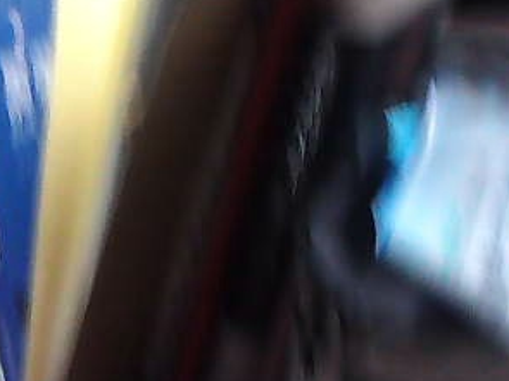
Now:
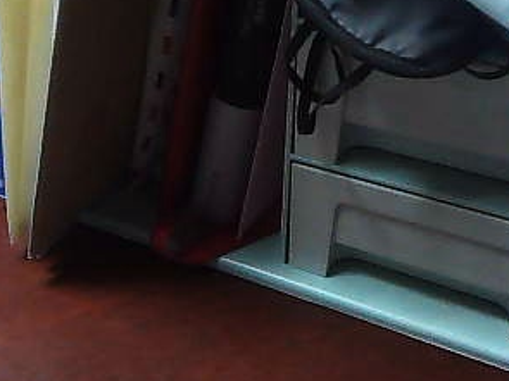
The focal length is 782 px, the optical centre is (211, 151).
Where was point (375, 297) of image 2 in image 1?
out of view
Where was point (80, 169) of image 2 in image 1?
out of view
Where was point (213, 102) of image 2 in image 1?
[223, 326]
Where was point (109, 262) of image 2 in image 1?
out of view
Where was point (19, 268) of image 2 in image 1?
out of view
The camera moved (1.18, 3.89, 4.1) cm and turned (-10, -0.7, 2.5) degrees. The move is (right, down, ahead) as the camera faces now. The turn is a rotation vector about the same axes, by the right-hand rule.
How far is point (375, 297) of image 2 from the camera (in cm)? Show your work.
Same point in image 1: out of view, so can't triangulate
Depth ≈ 34.4 cm
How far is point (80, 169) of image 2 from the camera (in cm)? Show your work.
Same point in image 1: out of view, so can't triangulate
Depth ≈ 35.8 cm
